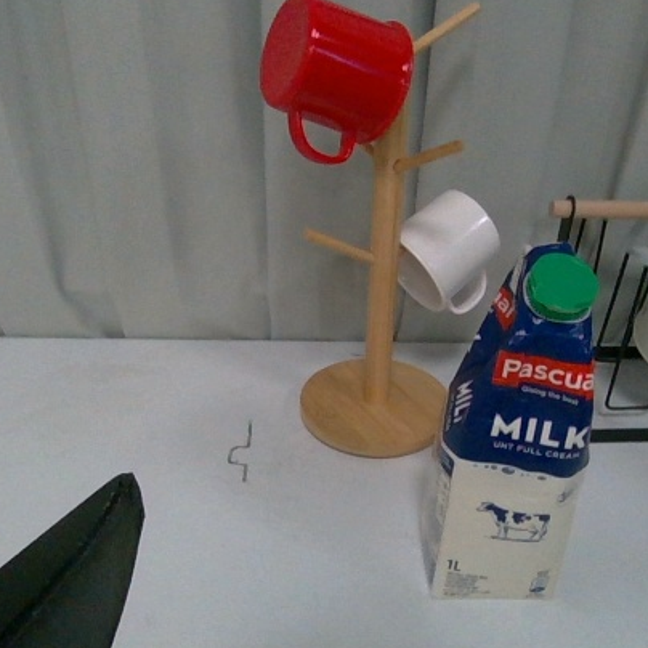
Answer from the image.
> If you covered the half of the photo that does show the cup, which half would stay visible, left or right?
left
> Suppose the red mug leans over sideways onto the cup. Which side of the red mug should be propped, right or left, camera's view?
right
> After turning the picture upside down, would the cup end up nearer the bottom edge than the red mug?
no
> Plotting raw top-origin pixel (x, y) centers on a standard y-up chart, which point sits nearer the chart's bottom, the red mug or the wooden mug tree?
the red mug
